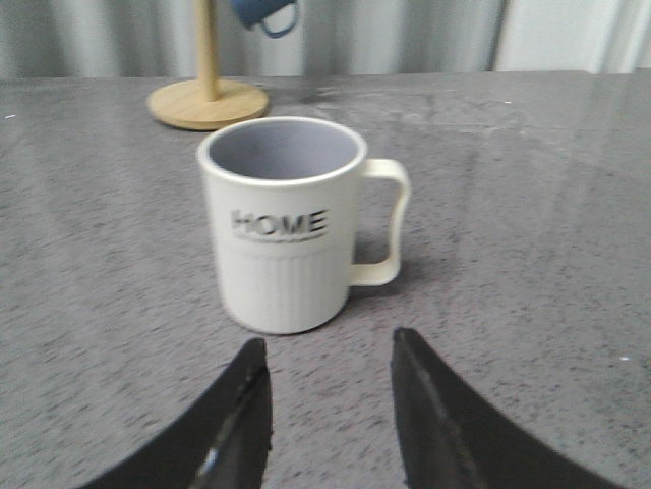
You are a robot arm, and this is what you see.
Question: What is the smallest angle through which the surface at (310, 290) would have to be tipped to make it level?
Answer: roughly 88 degrees

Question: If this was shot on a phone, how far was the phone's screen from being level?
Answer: roughly 55 degrees

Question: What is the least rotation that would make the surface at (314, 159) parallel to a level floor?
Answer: roughly 88 degrees

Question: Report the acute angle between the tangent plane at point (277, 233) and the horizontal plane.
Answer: roughly 89 degrees

